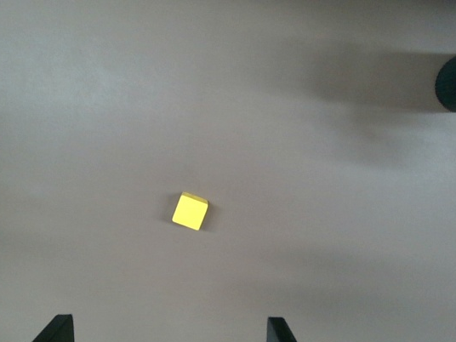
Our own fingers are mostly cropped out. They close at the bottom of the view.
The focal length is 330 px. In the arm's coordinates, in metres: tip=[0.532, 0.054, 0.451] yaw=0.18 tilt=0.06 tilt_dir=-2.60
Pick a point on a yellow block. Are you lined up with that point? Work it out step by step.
Yellow block: pixel (191, 208)
Spot straight below the gripper: (200, 207)
Gap right in the picture ≈ -0.014 m
Gap up in the picture ≈ 0.000 m
Picture right, in the arm's axes = (cos(yaw), sin(yaw)) = (cos(0.18), sin(0.18)) = (0.984, 0.179)
Picture up, in the arm's axes = (-sin(yaw), cos(yaw)) = (-0.179, 0.984)
Move = gap right * picture right + gap up * picture up = -0.014 * (0.984, 0.179) + 0.000 * (-0.179, 0.984) = (-0.014, -0.003) m
Goal = tip + move = (0.532, 0.054) + (-0.014, -0.003) = (0.518, 0.051) m
Distance to move = sqrt((-0.014)^2 + (-0.003)^2) = 0.014 m
Lined up (within 0.02 m)? 0.014 < 0.02, so yes
